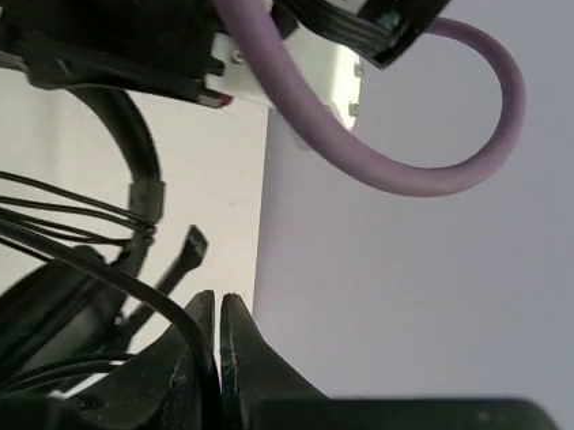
Reading the photo as a north-up map, which of the headband located at (138,146) or the boom mic located at (185,255) would you reach first when walking in from its northern edge? Return JSON. -> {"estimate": "the headband"}
If I push the headband located at (138,146) from its left side, will it move toward the centre or away from the centre of the photo? Return JSON. -> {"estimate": "toward the centre"}
If the robot turned its wrist camera as little as possible so that the headband located at (138,146) ended up dead centre, would it turn left or right? Return JSON. -> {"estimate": "left"}
